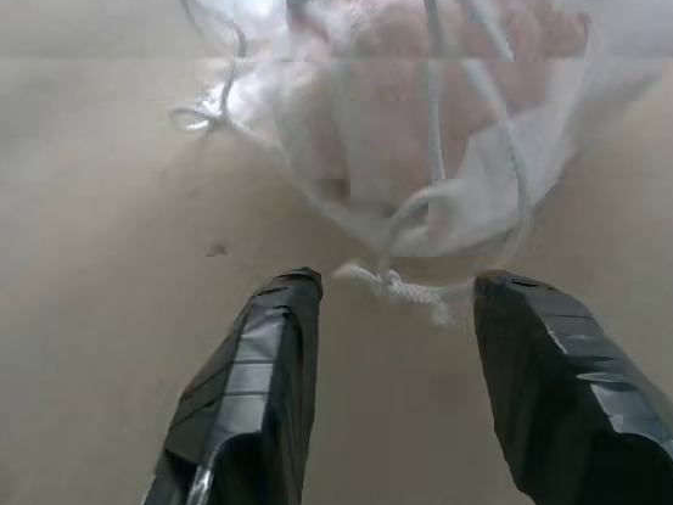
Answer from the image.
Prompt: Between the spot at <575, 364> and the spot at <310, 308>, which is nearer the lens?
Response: The spot at <575, 364>.

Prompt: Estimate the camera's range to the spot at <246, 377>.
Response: 0.063 m.

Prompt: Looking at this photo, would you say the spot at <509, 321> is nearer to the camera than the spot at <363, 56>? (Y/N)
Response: Y.

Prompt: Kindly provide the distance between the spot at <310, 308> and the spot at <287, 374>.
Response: 0.021 m.

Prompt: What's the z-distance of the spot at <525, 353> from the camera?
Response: 0.072 m.

